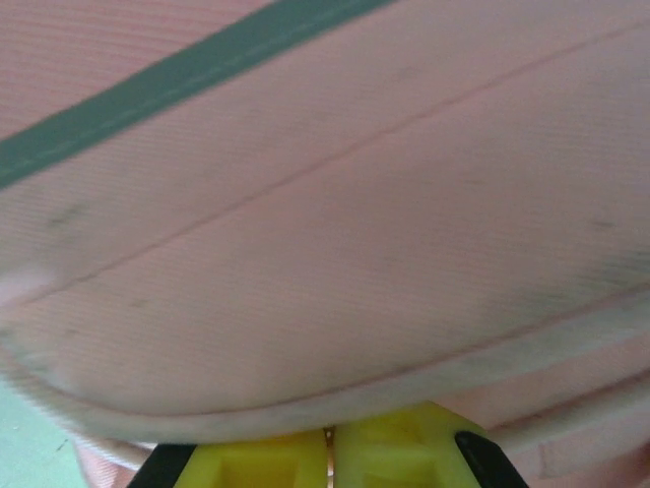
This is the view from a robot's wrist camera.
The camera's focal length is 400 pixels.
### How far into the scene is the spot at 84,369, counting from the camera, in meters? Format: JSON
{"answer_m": 0.075}

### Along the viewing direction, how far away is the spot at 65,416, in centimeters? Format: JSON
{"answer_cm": 7.2}

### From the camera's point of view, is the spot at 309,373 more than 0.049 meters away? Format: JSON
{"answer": true}

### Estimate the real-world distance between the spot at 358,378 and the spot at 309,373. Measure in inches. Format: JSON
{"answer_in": 0.4}

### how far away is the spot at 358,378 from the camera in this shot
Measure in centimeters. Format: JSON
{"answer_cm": 7.4}

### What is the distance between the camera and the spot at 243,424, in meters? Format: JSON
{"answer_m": 0.067}

